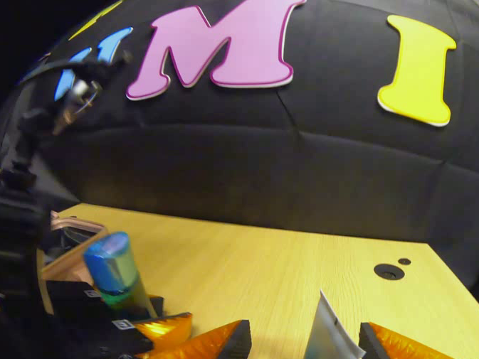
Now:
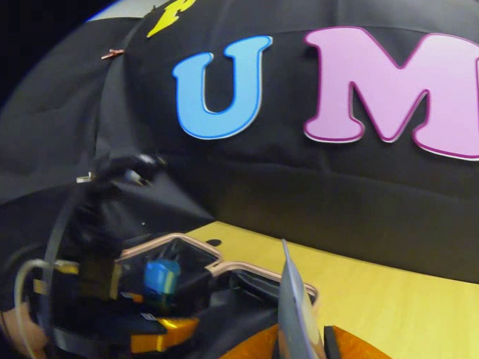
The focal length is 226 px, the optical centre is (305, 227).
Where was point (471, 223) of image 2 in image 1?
[285, 155]
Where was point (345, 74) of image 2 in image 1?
[166, 41]
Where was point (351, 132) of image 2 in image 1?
[159, 85]
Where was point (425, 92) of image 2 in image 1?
[228, 38]
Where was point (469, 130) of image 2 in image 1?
[268, 60]
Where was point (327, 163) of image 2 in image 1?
[143, 118]
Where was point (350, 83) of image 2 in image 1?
[167, 47]
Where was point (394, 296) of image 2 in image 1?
[205, 245]
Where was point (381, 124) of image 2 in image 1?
[183, 73]
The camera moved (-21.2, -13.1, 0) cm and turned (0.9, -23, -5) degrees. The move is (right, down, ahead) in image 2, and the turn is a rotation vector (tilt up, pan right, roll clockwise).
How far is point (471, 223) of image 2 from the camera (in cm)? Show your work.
Same point in image 1: (285, 155)
Lens distortion: too large to triangulate
Depth ≈ 37.8 cm
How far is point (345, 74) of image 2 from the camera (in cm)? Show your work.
Same point in image 1: (166, 41)
Lens distortion: too large to triangulate
Depth ≈ 32.4 cm
